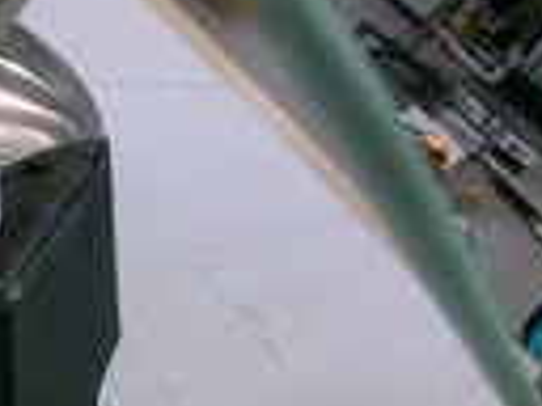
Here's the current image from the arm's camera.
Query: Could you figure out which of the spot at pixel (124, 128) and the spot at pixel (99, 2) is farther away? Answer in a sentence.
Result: Out of the spot at pixel (124, 128) and the spot at pixel (99, 2), the one further from the camera is the spot at pixel (99, 2).
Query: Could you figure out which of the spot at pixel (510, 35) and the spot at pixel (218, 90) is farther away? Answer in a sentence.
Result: Out of the spot at pixel (510, 35) and the spot at pixel (218, 90), the one further from the camera is the spot at pixel (510, 35).
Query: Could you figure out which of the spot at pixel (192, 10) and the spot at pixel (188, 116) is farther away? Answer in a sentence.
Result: Out of the spot at pixel (192, 10) and the spot at pixel (188, 116), the one further from the camera is the spot at pixel (192, 10).
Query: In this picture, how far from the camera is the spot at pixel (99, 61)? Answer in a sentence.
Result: The distance from the camera to the spot at pixel (99, 61) comes out to 52.9 cm.
